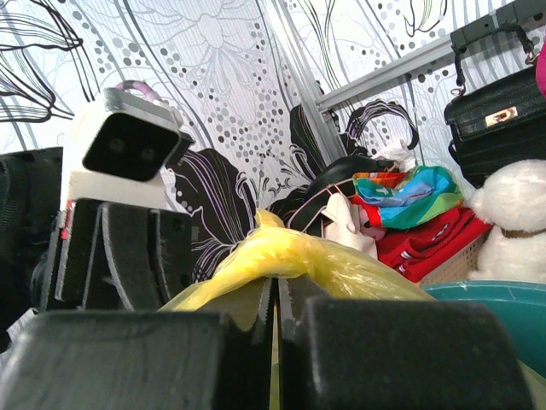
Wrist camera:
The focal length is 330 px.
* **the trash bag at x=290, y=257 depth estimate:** 11.5cm
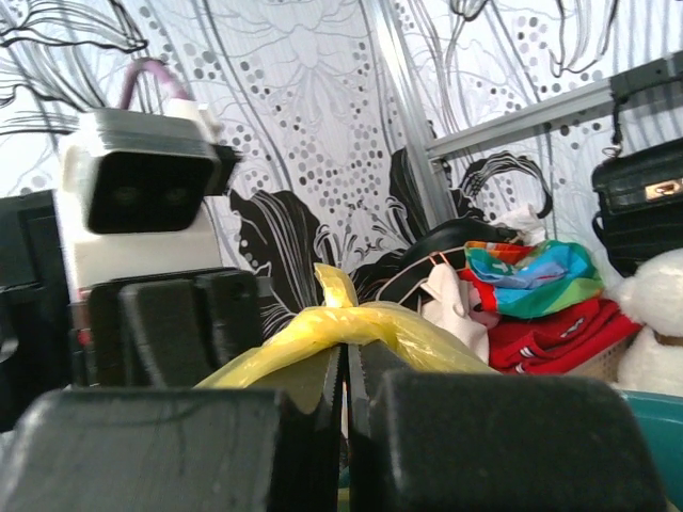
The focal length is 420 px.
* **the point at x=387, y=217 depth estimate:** 83.3cm
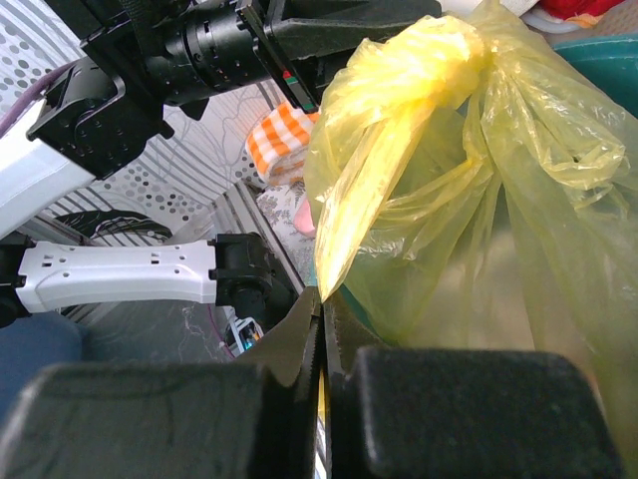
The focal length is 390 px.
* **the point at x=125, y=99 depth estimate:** 22.2cm
